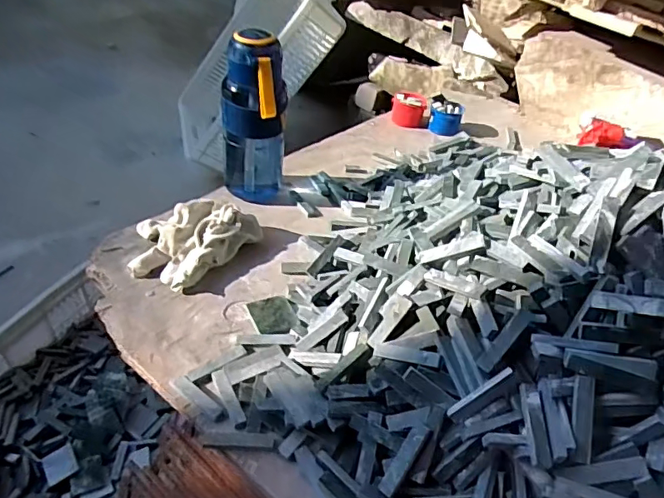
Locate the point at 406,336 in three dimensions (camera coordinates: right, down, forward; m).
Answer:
(0.069, 0.081, 0.482)

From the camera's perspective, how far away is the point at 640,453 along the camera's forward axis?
1.226 feet

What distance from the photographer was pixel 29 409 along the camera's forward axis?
77.5 centimetres

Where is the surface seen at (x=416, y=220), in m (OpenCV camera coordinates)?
(0.096, -0.033, 0.593)

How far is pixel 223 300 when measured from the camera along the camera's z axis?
1.866ft

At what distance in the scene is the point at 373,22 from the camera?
1249 millimetres

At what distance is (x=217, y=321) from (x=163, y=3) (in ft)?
6.236

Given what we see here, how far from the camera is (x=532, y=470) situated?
389 mm

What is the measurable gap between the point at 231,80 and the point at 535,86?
0.669 m

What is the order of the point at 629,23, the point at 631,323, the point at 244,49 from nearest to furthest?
the point at 631,323
the point at 244,49
the point at 629,23

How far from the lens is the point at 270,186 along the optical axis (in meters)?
0.712

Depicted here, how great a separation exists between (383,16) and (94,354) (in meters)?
0.979

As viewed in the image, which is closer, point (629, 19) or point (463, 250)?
point (463, 250)

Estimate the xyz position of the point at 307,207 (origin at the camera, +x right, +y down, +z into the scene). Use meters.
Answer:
(-0.033, -0.056, 0.709)

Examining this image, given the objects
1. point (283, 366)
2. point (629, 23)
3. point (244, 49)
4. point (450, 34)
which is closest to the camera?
point (283, 366)

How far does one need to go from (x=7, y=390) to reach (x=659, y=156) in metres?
0.873

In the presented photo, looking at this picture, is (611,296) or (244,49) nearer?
(611,296)

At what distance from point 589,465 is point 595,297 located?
123mm

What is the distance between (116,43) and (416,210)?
1.516 metres

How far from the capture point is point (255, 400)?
1.589ft

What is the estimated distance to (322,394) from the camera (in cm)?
47.1

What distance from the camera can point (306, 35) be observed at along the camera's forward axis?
1.177 metres

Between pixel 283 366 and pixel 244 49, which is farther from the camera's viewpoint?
pixel 244 49
